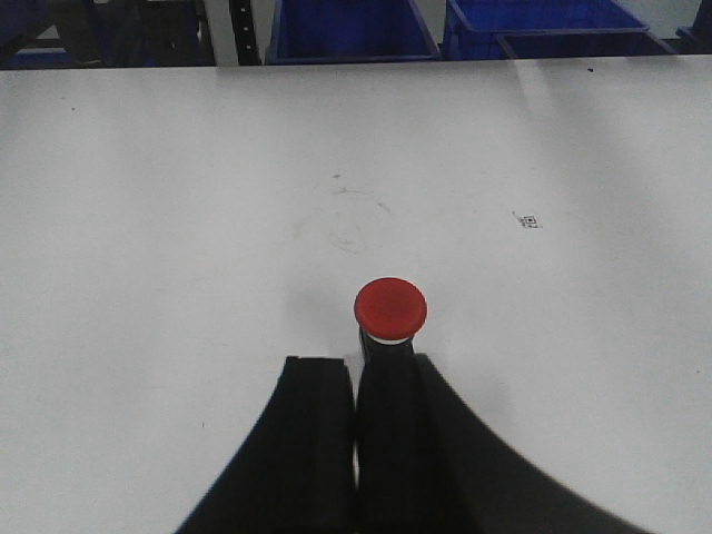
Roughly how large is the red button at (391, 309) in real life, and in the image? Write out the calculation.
Real size ≈ 3.7 cm
Edge pixels: (355, 309), (426, 309)
Size in the image = 426 - 355 = 71 px
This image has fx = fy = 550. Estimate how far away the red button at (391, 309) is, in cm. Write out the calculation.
Distance from the camera = focal length × real size / size in the image = 550 × 3.7 / 71 = 28.7 cm
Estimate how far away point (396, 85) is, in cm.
54.7
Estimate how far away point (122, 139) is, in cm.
48.3
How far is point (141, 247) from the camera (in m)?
0.404
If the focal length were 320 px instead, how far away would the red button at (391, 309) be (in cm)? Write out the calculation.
Distance from the camera = focal length × real size / size in the image = 320 × 3.7 / 71 = 16.7 cm
